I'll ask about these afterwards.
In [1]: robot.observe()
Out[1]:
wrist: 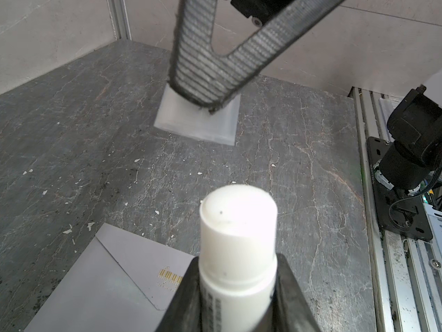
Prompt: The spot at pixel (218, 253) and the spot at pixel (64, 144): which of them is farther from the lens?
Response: spot at pixel (64, 144)

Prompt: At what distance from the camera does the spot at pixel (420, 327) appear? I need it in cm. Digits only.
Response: 25.7

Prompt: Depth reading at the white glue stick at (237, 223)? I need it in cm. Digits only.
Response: 6.4

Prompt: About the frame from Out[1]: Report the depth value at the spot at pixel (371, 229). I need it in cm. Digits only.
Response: 33.0

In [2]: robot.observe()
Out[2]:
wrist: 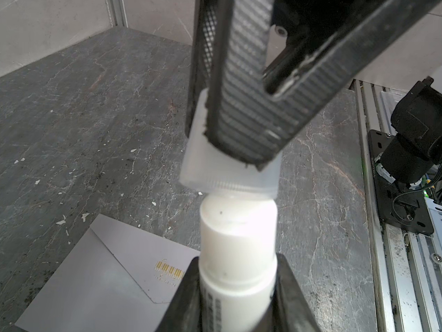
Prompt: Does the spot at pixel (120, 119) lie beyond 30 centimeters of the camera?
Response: Yes

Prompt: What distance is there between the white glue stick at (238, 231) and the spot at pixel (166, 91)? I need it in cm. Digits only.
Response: 47.3

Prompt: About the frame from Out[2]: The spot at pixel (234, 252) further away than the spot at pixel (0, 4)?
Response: No

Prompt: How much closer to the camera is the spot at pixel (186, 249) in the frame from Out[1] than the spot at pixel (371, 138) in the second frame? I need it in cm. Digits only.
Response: 12.0

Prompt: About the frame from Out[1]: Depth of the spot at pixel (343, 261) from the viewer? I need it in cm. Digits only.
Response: 29.9

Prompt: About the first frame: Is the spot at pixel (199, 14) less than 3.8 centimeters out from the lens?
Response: No

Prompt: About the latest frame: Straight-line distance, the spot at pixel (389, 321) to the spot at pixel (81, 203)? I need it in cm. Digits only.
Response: 38.2

